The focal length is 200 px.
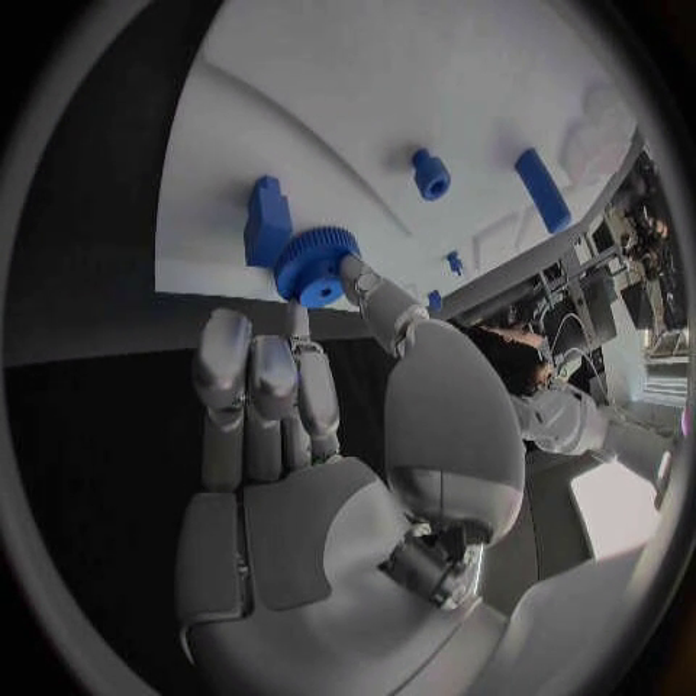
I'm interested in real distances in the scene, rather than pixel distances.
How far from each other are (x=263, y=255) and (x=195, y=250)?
0.052m

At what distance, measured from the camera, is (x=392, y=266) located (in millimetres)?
175

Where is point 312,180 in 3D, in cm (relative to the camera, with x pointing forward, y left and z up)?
(7.6, 1.4, 6.1)

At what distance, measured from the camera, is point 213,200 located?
0.212 ft

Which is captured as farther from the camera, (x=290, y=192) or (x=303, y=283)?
(x=303, y=283)

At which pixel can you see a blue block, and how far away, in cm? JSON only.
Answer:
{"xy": [266, 218], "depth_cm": 5.9}

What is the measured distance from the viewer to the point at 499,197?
4.09 inches

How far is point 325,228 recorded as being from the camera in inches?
4.26

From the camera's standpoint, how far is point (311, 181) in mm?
77

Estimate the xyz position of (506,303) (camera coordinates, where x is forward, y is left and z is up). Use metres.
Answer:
(1.183, -1.271, 0.268)

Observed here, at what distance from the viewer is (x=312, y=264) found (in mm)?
115

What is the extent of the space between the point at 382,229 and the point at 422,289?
0.527ft

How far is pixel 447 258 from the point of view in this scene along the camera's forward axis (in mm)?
186

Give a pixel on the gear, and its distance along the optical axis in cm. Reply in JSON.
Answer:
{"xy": [312, 267], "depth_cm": 11.5}

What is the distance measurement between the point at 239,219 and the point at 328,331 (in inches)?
9.63

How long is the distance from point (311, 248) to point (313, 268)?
0.011m

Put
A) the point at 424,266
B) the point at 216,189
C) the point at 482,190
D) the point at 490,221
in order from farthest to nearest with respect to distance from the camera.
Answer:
the point at 424,266 > the point at 490,221 > the point at 482,190 > the point at 216,189

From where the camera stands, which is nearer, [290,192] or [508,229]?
[290,192]

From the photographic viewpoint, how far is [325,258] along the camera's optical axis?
0.377ft
